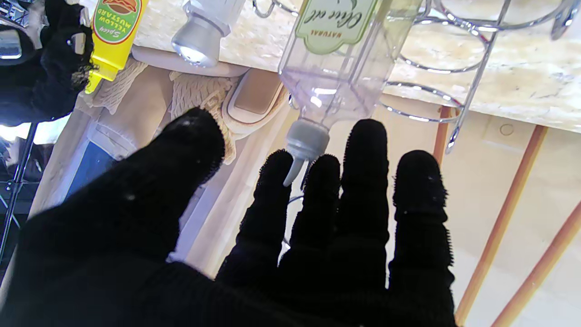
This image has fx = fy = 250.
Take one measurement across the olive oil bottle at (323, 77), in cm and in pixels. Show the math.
Physical size ≈ 5.5 cm
Endpoints: (281, 59), (377, 102)
Size in pixels = √((377 − 281)² + (102 − 59)²) = 105 px
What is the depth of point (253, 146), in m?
0.455
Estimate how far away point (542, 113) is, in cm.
24.7
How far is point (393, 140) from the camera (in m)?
0.365
